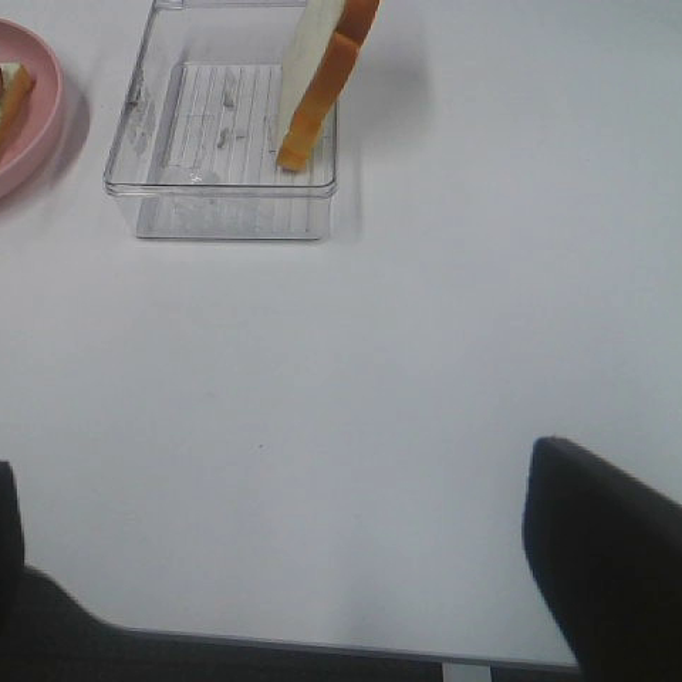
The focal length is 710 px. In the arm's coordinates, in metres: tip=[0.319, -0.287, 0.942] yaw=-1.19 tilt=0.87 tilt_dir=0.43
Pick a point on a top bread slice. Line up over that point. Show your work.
Top bread slice: pixel (321, 56)
Where the gripper would land: (281, 625)
Offset right in the picture: about 0.030 m
Offset up in the picture: about 0.278 m
Picture right, in the arm's axes = (cos(yaw), sin(yaw)) = (cos(-1.19), sin(-1.19)) = (0.372, -0.928)
Picture up, in the arm's axes = (-sin(yaw), cos(yaw)) = (0.928, 0.372)
Move = offset right * picture right + offset up * picture up = 0.030 * (0.372, -0.928) + 0.278 * (0.928, 0.372) = (0.269, 0.076) m
New position = tip + move = (0.319, -0.287) + (0.269, 0.076) = (0.588, -0.211) m
Length of the move = sqrt(0.269^2 + 0.076^2) = 0.280 m
Lined up before moving (within 0.02 m)? 0.280 >= 0.02, so no
